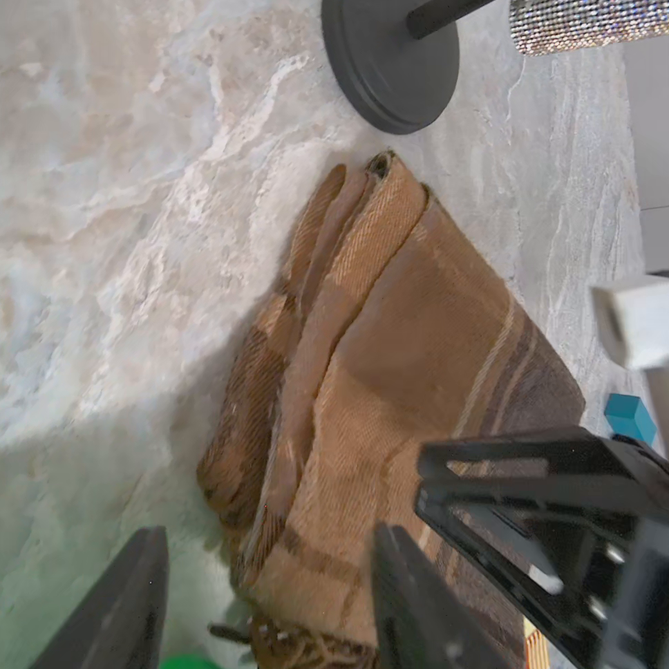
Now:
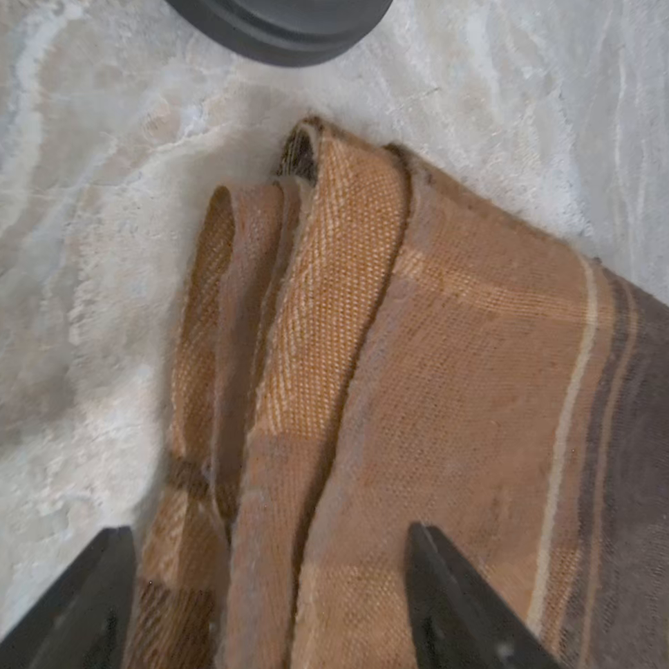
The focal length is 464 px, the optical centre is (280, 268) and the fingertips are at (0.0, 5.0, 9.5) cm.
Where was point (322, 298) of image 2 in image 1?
[375, 230]
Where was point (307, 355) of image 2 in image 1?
[360, 255]
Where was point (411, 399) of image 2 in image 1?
[403, 303]
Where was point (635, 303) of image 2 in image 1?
[536, 333]
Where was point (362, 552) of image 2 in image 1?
[359, 372]
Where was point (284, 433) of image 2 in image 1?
[341, 286]
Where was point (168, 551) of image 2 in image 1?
[271, 319]
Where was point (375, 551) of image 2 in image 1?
[365, 377]
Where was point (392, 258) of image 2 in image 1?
[412, 226]
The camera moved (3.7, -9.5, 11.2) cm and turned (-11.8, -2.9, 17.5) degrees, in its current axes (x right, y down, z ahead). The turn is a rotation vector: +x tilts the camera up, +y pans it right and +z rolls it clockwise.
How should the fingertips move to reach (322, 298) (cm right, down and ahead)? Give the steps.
Same point in image 1: (375, 230)
Lens distortion: small
Without the rotation = (375, 230) rotated by (11.8, 2.9, -17.5) degrees = (373, 99)
Disparity in y = 99 − 298 = -199 px
Pixels from centre = 99 − 268 = -169 px
Depth = (focal length × move down − pixels from centre × move ahead) / disparity = (464 × (-9.5) − (-169) × 11.2) / (-199) = (-4408 − (-1892.8)) / (-199) = -2515.2 / (-199) = 12.6 cm
Right of the camera = (x − centre x) × depth / focal length = (322 − 280) × 12.6 / 464 = 1.1 cm
Down from the camera = (y − centre y) × depth / focal length = (298 − 268) × 12.6 / 464 = 0.8 cm
Offset = (right, down, depth) − fingertips = (1.1, 0.8, 12.6) − (0.0, 5.0, 9.5) = (1.1, -4.2, 3.1) cm
Between the fingers? no
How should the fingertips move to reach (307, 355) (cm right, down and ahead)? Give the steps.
Same point in image 1: (360, 255)
Lens distortion: small
Without the rotation = (360, 255) rotated by (11.8, 2.9, -17.5) degrees = (364, 130)
Disparity in y = 130 − 355 = -225 px
Pixels from centre = 130 − 268 = -138 px
Depth = (focal length × move down − pixels from centre × move ahead) / disparity = (464 × (-9.5) − (-138) × 11.2) / (-225) = (-4408 − (-1545.6)) / (-225) = -2862.4 / (-225) = 12.7 cm
Right of the camera ≈ 0.7 cm
Down from the camera ≈ 2.2 cm
Offset = (right, down, depth) − fingertips = (0.7, 2.2, 12.7) − (0.0, 5.0, 9.5) = (0.7, -2.8, 3.2) cm
Between the fingers? no
